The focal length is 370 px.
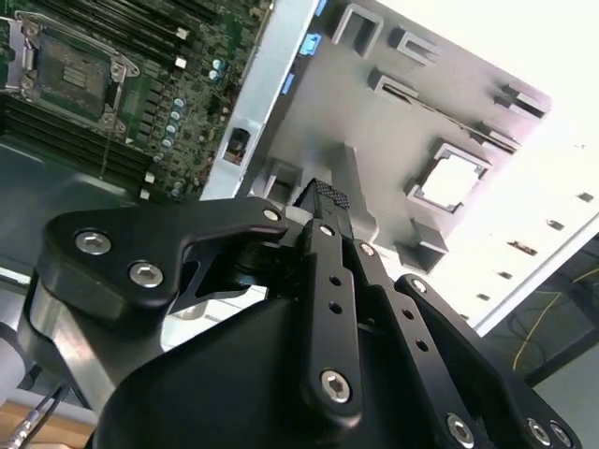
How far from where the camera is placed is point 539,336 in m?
1.608

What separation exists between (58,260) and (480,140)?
13.50 inches

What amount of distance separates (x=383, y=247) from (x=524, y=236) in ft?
0.518

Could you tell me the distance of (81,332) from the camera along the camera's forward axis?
68 mm

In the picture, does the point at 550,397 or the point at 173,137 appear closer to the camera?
the point at 173,137

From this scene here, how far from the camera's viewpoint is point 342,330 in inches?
3.10

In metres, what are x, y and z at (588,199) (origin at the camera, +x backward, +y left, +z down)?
(-0.384, -0.304, -0.023)

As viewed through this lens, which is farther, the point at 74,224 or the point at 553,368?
the point at 553,368

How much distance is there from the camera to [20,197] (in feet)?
1.031

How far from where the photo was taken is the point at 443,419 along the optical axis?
0.067 metres

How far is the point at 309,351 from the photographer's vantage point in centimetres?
6.9

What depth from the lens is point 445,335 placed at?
0.349ft

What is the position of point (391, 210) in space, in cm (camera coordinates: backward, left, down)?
(-39.3, -9.9, -1.2)

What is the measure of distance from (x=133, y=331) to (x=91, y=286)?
1.2cm

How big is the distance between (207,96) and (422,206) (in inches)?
9.41

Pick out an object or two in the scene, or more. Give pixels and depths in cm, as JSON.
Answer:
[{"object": "cpu", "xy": [449, 181], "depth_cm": 35.7}, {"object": "tray", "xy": [318, 103], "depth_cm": 33.7}, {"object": "socket", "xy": [69, 70], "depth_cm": 31.7}]

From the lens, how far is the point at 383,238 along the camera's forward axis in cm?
41.2

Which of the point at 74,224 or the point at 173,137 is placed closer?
the point at 74,224
